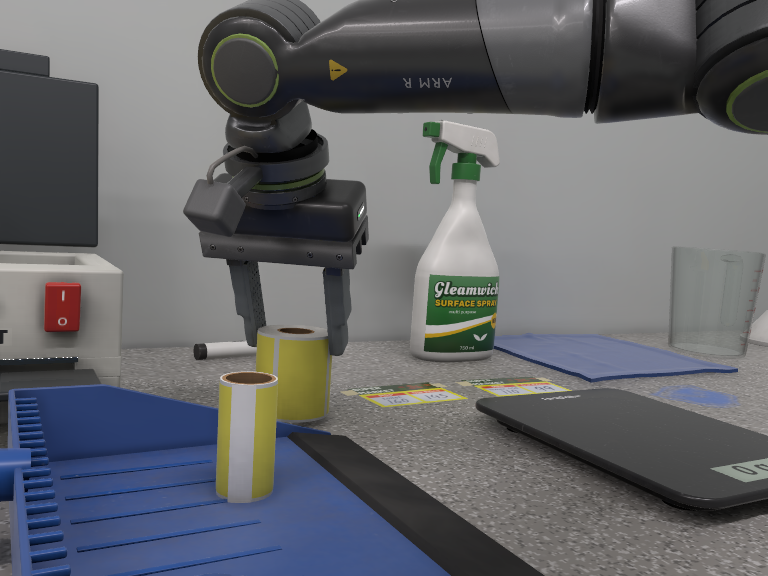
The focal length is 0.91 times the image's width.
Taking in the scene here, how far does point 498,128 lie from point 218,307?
1.478ft

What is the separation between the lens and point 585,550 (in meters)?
0.35

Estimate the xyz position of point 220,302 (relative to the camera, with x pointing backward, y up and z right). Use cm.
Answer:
(-80.7, -1.7, -18.7)

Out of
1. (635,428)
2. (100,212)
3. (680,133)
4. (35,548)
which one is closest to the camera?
(35,548)

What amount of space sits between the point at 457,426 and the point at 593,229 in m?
0.61

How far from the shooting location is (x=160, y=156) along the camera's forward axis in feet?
2.48

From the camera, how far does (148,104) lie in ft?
2.44

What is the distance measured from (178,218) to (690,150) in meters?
0.84

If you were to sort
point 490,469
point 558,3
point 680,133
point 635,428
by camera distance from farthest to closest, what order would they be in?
point 680,133
point 635,428
point 490,469
point 558,3

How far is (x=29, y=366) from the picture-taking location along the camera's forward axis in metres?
0.49

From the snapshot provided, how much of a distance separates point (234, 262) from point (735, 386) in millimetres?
579

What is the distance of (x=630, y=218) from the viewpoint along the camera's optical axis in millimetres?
1107

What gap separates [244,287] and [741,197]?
103.0 cm

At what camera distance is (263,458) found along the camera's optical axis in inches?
14.87

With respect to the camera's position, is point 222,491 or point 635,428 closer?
point 222,491

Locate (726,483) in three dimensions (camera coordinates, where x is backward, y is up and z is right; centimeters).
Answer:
(-41.5, -11.5, 20.2)

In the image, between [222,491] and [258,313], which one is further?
[258,313]

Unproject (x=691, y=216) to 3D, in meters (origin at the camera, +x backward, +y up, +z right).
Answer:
(-1.175, 0.119, 0.513)

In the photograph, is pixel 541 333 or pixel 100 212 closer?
pixel 100 212

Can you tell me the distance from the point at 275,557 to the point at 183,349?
49.0cm

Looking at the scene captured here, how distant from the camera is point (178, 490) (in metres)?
0.39

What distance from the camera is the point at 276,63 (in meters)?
0.40

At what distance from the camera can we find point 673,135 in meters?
1.13
